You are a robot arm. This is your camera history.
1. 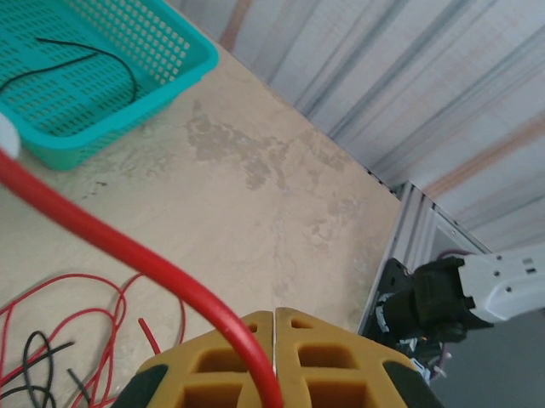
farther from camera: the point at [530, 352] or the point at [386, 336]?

the point at [530, 352]

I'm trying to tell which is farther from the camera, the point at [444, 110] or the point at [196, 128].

the point at [444, 110]

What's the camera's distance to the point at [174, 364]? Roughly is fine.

6cm

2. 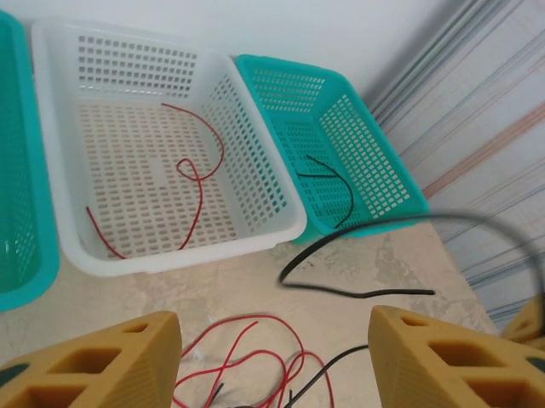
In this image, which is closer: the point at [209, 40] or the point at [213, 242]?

the point at [213, 242]

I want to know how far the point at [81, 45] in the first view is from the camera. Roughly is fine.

46cm

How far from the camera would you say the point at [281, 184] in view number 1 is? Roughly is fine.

52cm

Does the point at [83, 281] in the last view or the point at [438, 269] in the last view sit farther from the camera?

the point at [438, 269] in the last view

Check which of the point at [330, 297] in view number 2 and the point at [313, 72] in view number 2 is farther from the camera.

the point at [313, 72] in view number 2

